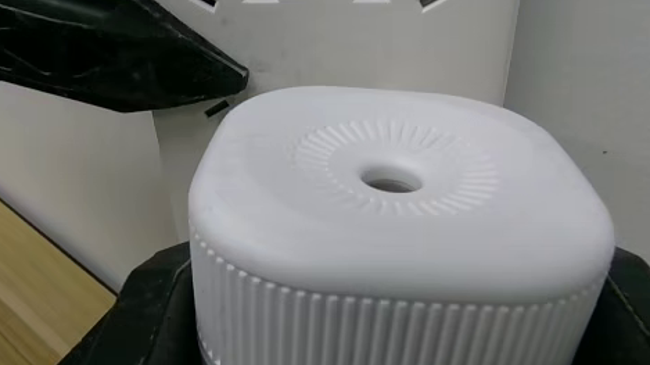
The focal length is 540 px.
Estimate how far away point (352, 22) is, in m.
0.127
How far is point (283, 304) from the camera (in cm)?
6.1
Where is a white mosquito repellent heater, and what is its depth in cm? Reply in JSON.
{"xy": [394, 278], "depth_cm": 5.9}
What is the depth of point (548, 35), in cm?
13.9
